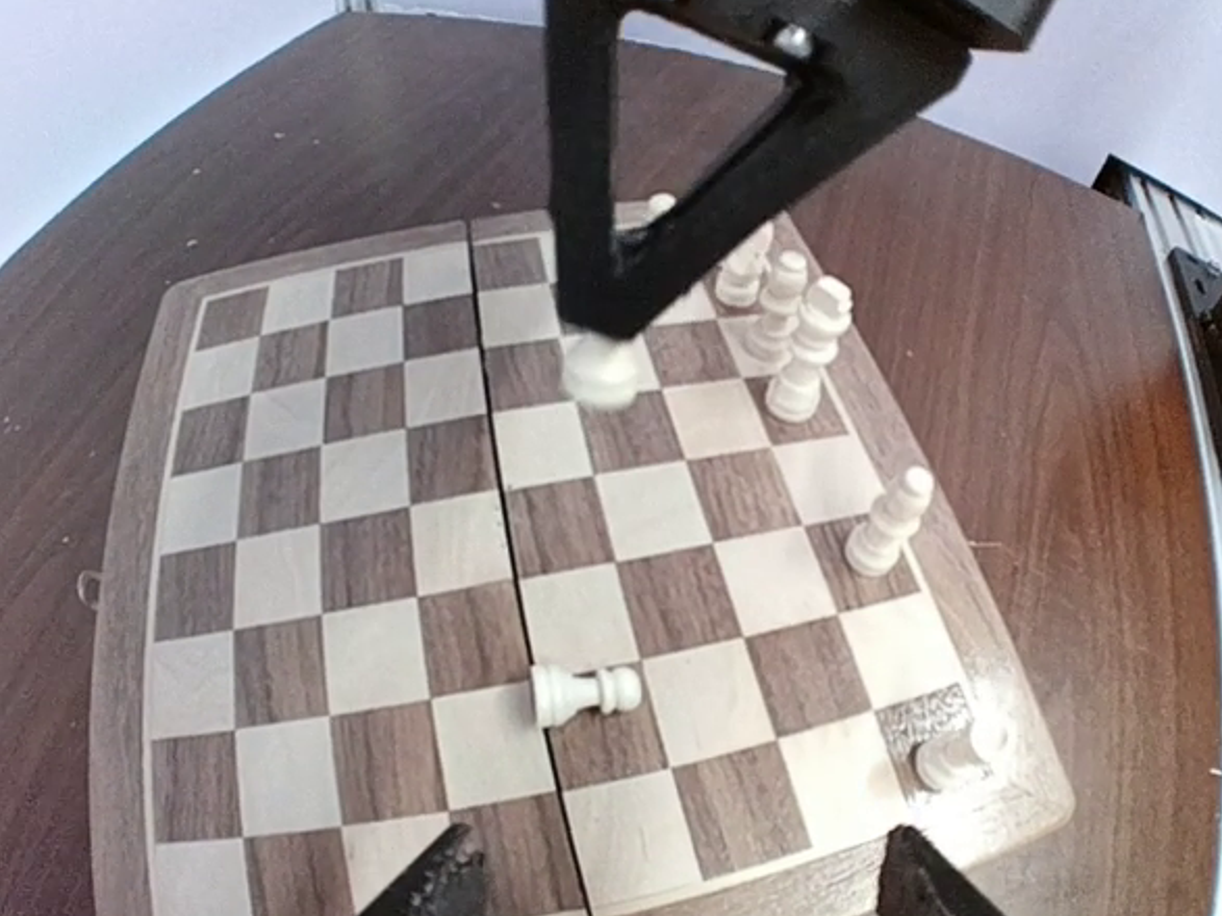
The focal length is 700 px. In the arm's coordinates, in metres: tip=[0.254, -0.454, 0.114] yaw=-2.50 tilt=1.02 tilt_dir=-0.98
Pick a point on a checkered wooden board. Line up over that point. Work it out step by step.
Checkered wooden board: at (396, 523)
Spot straight below the gripper: (656, 888)
Offset right in the image ~ -0.081 m
Offset up in the image ~ 0.098 m
Image right, in the arm's axes = (cos(yaw), sin(yaw)) = (cos(-2.50), sin(-2.50)) = (-0.801, -0.598)
Image up, in the arm's axes = (-sin(yaw), cos(yaw)) = (0.598, -0.801)
Move = offset right * image right + offset up * image up = -0.081 * (-0.801, -0.598) + 0.098 * (0.598, -0.801) = (0.123, -0.030) m
Target = tip + move = (0.254, -0.454) + (0.123, -0.030) = (0.377, -0.484) m
Length of the move = sqrt(0.123**2 + (-0.030)**2) = 0.127 m
Lined up before the move (within 0.02 m)? 0.127 >= 0.02, so no
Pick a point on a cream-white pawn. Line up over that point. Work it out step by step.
Cream-white pawn: at (563, 694)
Spot straight below the gripper: (656, 888)
Offset right in the image ~ -0.024 m
Offset up in the image ~ 0.046 m
Image right, in the arm's axes = (cos(yaw), sin(yaw)) = (cos(-2.50), sin(-2.50)) = (-0.801, -0.598)
Image up, in the arm's axes = (-sin(yaw), cos(yaw)) = (0.598, -0.801)
Move = offset right * image right + offset up * image up = -0.024 * (-0.801, -0.598) + 0.046 * (0.598, -0.801) = (0.047, -0.022) m
Target = tip + move = (0.254, -0.454) + (0.047, -0.022) = (0.301, -0.476) m
Length of the move = sqrt(0.047**2 + (-0.022)**2) = 0.052 m
Lined up before the move (within 0.02 m)? 0.052 >= 0.02, so no
